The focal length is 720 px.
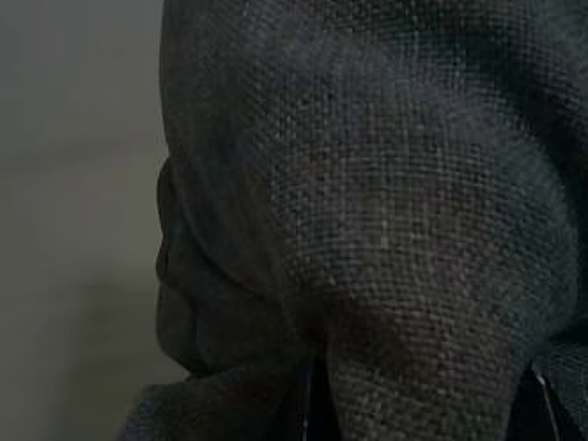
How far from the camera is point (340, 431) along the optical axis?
7.1 centimetres

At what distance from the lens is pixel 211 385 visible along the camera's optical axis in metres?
0.129

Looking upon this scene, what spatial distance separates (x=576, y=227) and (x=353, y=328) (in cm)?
3.2

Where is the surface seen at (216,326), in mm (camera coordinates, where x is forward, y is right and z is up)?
(158, -16, -23)

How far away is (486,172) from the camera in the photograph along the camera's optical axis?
73mm

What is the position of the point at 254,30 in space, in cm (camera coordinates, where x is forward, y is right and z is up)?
(9.1, -0.5, 2.3)

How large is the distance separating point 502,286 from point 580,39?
33 mm

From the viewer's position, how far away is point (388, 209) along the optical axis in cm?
7.2

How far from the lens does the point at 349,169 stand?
0.075m

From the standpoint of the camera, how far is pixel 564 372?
0.334 ft

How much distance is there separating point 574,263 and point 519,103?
0.79 inches

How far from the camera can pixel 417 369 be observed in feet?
0.222

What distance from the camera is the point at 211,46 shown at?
0.315 feet

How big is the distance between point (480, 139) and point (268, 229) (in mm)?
25

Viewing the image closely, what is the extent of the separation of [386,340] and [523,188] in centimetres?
2.2

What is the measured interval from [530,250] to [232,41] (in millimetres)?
45

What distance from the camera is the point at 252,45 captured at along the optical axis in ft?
0.293

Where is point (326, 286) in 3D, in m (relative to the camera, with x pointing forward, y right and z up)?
(0.073, 0.003, -0.007)
